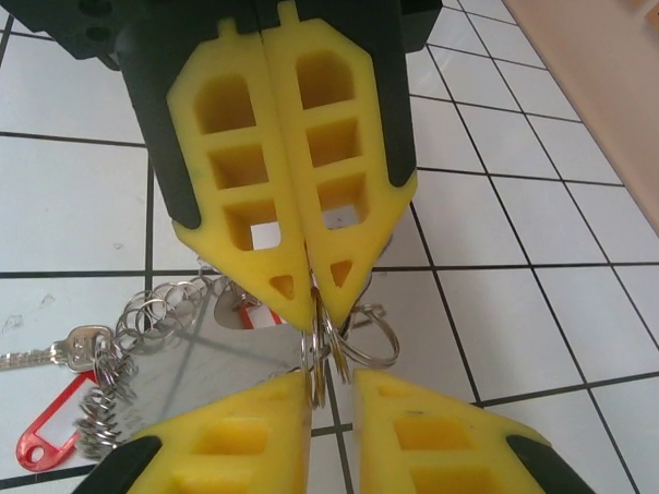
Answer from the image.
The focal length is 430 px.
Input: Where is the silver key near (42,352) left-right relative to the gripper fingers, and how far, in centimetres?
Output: 14.2 cm left or so.
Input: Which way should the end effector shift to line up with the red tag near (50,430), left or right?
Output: Left.
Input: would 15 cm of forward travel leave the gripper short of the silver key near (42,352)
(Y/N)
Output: N.
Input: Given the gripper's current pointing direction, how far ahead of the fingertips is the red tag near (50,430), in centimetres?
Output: 6.8 cm in the pointing direction.
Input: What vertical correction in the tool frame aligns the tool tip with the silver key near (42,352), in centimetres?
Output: Go 7.4 cm down.
